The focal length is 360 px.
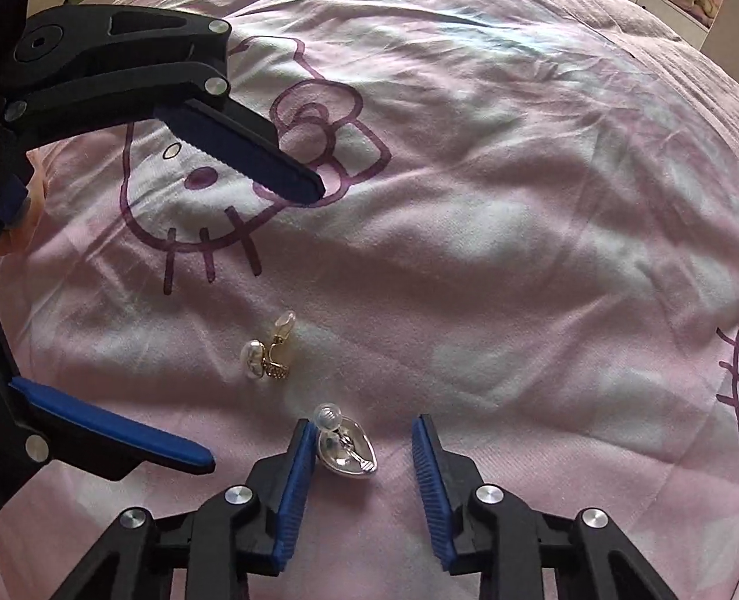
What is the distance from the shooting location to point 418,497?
0.11 metres

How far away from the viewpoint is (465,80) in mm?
169

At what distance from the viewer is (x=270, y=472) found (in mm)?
86

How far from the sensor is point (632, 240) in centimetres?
14.0

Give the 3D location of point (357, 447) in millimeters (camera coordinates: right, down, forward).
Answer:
(-4, 50, 114)

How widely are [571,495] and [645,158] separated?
0.19 meters

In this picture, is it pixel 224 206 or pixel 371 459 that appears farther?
pixel 224 206

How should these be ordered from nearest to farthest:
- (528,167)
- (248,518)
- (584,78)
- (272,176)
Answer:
1. (248,518)
2. (272,176)
3. (528,167)
4. (584,78)

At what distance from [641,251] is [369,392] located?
146mm

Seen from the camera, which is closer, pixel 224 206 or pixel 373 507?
pixel 373 507

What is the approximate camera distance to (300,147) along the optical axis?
5.94 inches

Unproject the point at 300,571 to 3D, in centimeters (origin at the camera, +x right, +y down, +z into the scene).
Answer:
(-2.4, 9.2, 9.5)

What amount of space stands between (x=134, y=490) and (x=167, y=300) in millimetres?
79

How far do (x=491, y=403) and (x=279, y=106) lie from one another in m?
0.17

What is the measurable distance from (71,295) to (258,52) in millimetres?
172

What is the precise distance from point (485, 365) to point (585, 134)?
0.483 feet

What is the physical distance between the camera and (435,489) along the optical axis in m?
0.08

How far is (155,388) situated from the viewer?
11.8cm

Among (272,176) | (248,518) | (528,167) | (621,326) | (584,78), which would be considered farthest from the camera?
(584,78)

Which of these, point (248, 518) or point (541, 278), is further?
point (541, 278)

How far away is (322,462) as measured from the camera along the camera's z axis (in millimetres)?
111

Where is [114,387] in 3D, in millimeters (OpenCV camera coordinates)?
(-105, 33, 116)

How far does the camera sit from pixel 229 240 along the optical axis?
13.6 centimetres
